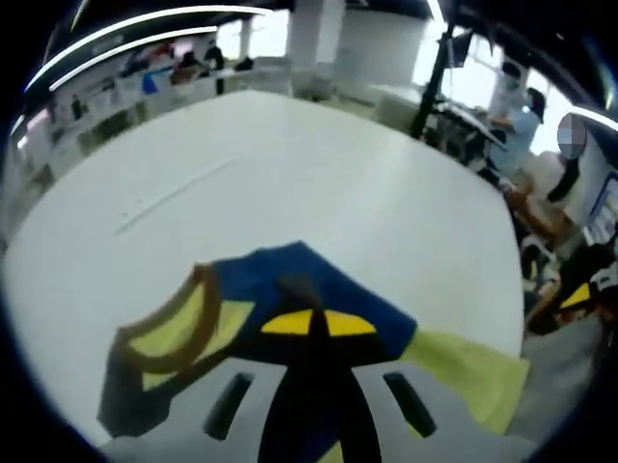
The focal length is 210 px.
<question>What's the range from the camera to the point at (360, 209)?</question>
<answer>28.5 centimeters</answer>
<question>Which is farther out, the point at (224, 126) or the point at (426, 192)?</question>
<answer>the point at (224, 126)</answer>
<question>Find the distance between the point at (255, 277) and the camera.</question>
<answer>19.0 centimeters</answer>
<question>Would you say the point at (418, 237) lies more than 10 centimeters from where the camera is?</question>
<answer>yes</answer>
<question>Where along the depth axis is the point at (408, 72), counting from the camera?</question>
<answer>294.9 centimeters</answer>
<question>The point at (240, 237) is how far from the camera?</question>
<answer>22.6 centimeters</answer>
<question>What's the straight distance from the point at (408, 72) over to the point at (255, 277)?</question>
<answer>459.0 centimeters</answer>
